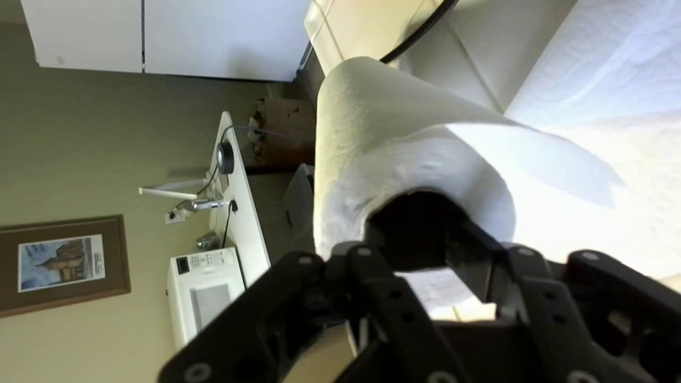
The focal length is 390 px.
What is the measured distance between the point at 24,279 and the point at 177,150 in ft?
3.47

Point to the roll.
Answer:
(383,107)

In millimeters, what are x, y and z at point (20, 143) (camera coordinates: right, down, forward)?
(-1796, -276, 2172)

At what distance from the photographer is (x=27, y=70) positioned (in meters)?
2.39

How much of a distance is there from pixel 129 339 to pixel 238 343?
2235mm

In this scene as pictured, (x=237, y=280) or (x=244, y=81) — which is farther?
(x=244, y=81)

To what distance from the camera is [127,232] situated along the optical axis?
217.8 cm

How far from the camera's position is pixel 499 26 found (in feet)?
1.05

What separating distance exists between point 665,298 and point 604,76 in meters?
0.20

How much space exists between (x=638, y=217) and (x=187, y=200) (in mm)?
2288

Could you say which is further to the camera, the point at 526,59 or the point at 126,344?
the point at 126,344

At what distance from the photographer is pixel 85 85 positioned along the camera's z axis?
98.35 inches

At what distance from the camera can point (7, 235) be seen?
6.358ft

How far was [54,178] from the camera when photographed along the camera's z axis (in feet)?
7.08

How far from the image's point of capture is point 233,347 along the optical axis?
88 mm

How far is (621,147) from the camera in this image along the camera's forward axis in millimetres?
251

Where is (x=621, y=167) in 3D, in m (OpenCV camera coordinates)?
(0.181, -0.017, 0.254)

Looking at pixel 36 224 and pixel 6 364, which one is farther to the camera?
pixel 36 224
